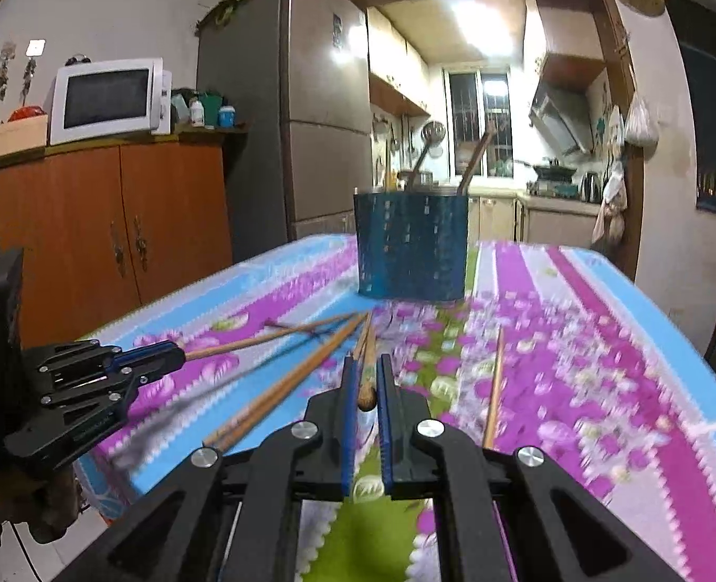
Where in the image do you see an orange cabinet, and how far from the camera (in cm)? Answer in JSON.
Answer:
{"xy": [104, 237], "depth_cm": 67.1}

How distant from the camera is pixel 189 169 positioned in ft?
2.95

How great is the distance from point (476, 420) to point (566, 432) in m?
0.07

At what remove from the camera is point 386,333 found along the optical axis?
0.33m

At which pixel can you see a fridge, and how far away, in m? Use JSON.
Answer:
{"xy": [293, 116], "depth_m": 0.944}

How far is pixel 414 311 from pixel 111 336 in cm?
41.3

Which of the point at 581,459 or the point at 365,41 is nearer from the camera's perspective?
the point at 581,459

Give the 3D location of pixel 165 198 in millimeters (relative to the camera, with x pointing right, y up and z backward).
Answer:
(-597, 285, -839)

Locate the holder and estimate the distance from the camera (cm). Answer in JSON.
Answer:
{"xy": [411, 248], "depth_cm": 38.1}

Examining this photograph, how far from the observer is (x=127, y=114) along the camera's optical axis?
0.63 m

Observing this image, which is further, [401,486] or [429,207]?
[429,207]

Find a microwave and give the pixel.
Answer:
(106,101)

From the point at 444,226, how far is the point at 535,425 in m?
0.24

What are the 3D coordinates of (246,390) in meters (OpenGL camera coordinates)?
(-0.093, -0.082, -0.249)

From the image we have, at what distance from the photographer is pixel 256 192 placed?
3.598ft

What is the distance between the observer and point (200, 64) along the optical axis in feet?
3.59

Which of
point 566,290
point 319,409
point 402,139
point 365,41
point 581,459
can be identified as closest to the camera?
point 319,409

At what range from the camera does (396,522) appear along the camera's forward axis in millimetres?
132

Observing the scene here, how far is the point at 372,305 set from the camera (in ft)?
1.33

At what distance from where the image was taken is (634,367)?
0.21m

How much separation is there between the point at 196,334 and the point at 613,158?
1.95m
